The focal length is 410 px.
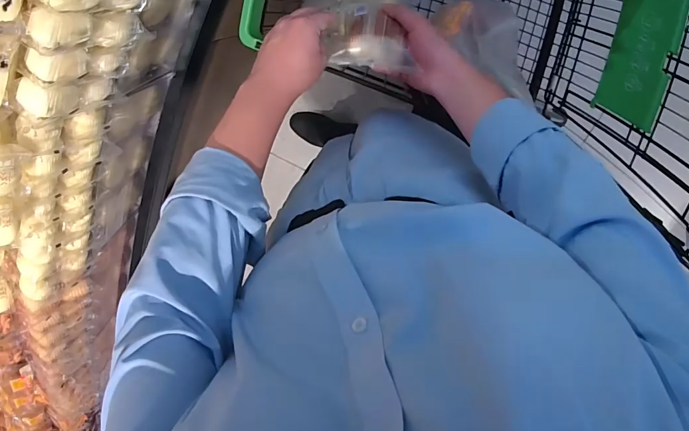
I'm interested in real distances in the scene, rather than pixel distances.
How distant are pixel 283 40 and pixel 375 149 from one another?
16.3 cm

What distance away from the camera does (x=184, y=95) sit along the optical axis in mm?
685

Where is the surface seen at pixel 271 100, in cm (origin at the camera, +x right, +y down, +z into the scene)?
(-7.4, -11.7, 40.1)

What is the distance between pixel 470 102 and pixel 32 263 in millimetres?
641

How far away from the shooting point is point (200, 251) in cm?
31.9

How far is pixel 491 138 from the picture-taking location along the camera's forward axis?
399 mm

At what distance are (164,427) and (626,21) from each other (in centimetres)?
88.8

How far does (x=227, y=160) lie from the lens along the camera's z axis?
1.170ft

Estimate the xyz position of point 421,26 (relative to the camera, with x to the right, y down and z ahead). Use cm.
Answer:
(9.7, -23.8, 47.0)

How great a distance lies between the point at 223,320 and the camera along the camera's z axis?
32.6 cm

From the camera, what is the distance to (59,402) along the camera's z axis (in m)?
0.701

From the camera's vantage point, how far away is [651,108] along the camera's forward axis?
532 mm

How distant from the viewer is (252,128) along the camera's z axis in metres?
0.382

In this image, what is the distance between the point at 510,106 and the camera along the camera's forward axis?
15.23 inches

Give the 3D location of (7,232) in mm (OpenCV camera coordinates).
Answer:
(-406, 17, 369)
